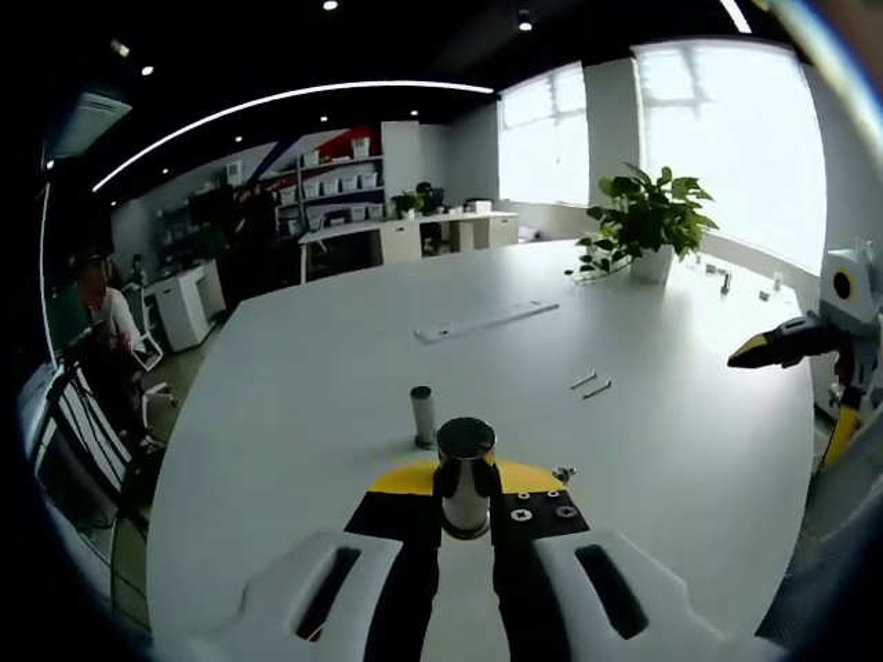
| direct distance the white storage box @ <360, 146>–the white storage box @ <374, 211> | 128.3 cm |
